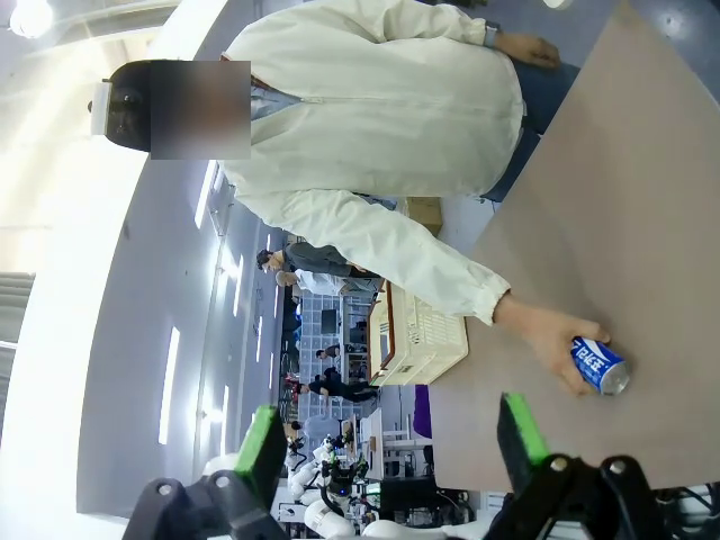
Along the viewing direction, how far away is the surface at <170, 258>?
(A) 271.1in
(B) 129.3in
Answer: B
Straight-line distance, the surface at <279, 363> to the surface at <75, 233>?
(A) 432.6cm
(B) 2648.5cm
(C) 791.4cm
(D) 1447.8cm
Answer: A
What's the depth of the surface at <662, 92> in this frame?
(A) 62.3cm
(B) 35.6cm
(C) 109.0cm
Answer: B
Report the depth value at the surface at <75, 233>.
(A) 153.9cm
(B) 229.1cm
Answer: B
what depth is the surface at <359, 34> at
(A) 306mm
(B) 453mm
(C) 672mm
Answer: C
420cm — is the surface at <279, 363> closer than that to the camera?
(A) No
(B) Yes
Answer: A
